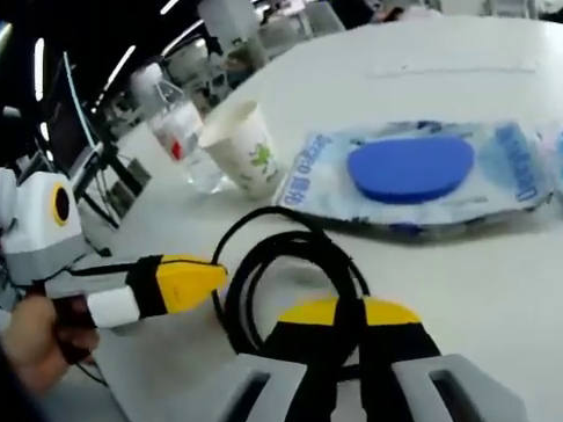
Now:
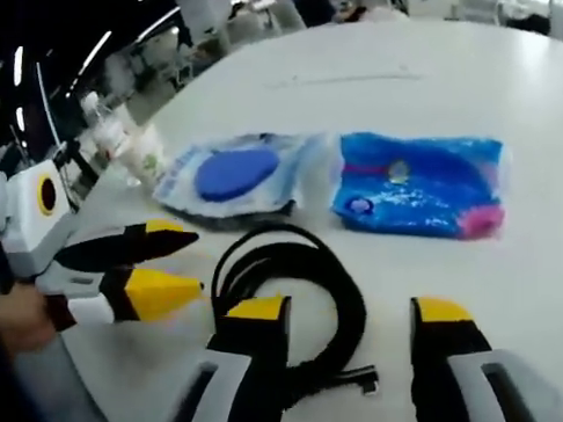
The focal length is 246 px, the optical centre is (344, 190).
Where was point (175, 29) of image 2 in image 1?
[200, 41]
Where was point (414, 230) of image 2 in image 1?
out of view
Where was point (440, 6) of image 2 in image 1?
[472, 3]
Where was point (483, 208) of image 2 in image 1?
out of view
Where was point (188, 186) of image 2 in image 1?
[337, 187]
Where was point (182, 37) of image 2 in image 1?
[211, 47]
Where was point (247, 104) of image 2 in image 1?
[359, 93]
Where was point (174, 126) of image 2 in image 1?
hidden
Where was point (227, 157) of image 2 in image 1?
[392, 147]
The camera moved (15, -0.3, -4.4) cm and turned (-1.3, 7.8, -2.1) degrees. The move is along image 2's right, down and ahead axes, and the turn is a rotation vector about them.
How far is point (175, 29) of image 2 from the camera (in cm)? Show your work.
Same point in image 1: (200, 41)
Lens distortion: too large to triangulate
Estimated depth ≈ 348.4 cm
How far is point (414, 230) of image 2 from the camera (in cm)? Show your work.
Same point in image 1: out of view, so can't triangulate
Estimated depth ≈ 17.0 cm
